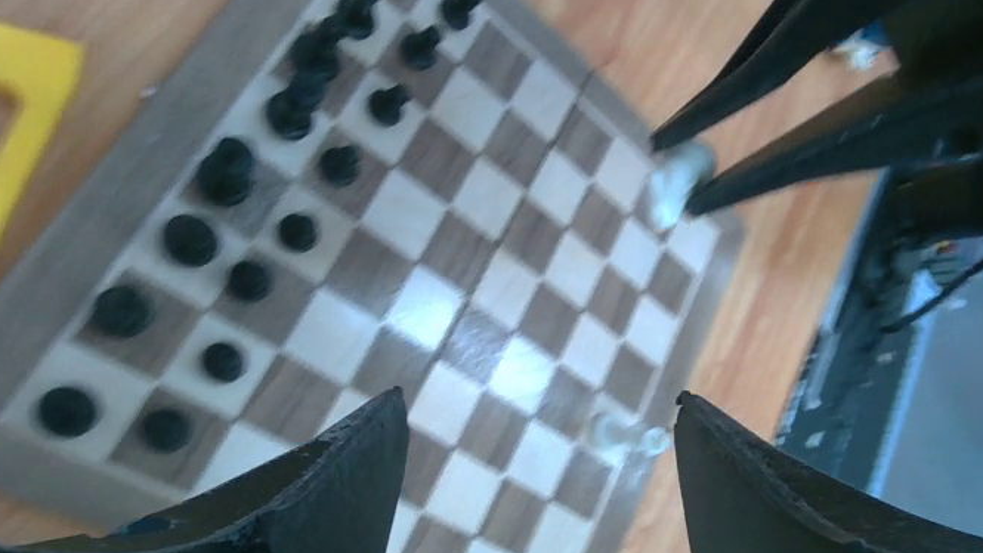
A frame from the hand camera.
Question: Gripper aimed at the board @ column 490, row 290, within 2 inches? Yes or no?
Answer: no

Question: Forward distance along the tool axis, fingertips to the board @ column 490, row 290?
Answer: 12 centimetres

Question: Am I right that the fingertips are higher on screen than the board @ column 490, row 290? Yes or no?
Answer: no

